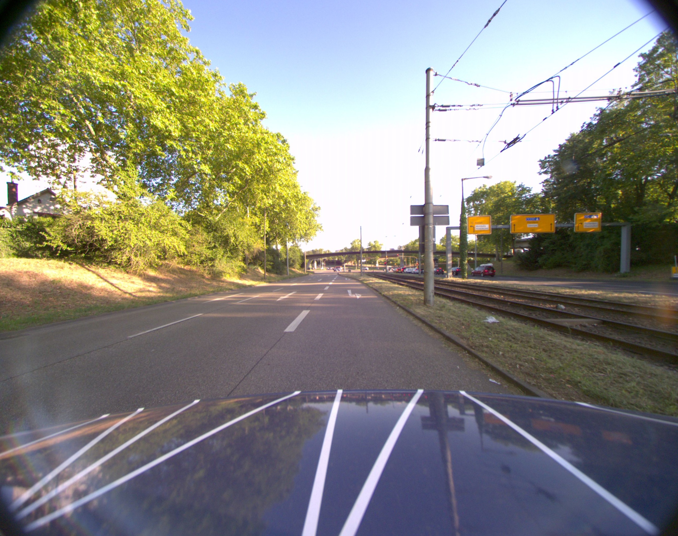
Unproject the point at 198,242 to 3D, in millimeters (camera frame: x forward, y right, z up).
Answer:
(24290, -14445, 2880)

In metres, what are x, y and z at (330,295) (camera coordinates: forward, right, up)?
(14.50, -0.61, -1.51)

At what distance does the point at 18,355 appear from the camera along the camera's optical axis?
5273mm

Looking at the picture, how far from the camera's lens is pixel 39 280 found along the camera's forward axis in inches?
440

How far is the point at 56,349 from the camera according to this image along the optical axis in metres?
5.51

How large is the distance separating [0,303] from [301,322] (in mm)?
11197

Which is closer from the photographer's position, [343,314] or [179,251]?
[343,314]

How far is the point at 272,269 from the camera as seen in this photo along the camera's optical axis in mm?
43269

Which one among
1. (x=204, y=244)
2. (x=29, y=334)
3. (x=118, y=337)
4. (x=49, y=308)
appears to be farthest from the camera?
(x=204, y=244)

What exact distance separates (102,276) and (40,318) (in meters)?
7.16

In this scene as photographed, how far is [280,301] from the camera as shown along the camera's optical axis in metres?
12.5

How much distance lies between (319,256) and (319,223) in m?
13.1

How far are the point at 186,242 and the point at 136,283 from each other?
12.7 ft

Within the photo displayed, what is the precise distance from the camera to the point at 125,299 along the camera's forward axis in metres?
12.3

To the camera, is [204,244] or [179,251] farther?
[204,244]

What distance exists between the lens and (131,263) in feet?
52.8

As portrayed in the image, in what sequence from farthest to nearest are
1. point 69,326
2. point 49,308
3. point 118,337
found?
point 49,308
point 69,326
point 118,337

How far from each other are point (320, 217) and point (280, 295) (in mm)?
58687

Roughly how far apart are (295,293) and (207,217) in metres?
16.8

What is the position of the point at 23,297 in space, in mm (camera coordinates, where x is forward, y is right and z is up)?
(9556, -12702, -1095)

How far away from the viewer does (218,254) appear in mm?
23144

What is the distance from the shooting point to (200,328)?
7.19 m
